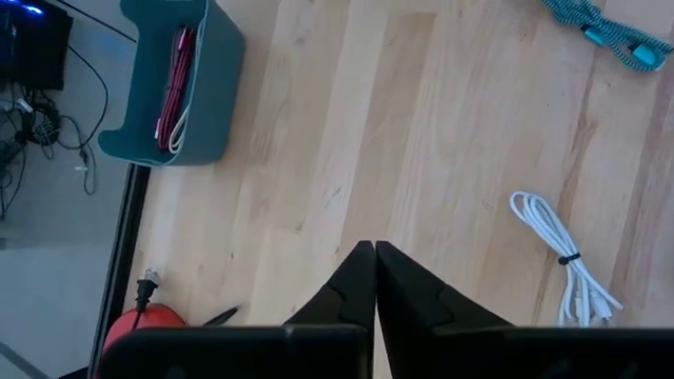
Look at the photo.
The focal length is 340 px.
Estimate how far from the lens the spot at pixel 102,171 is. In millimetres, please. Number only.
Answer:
1796
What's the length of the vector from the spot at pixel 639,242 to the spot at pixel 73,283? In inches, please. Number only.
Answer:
93.0
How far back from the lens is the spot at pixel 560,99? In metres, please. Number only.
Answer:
0.291
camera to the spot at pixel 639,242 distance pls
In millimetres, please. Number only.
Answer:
265
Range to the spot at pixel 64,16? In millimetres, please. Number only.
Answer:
1949
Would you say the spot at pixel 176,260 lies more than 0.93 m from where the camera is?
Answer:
No
